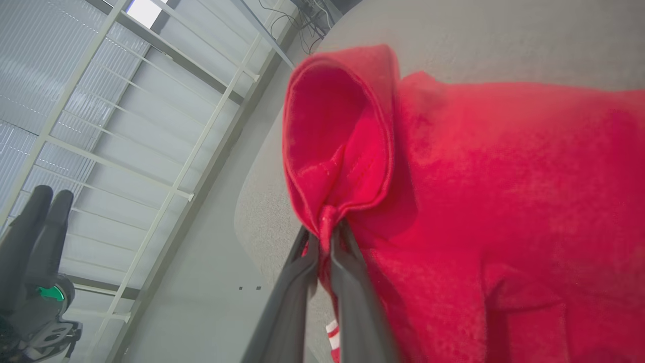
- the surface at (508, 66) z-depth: 14.6 centimeters
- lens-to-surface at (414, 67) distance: 22.3 centimeters
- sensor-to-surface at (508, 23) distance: 15.8 centimeters
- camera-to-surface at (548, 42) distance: 13.1 centimeters
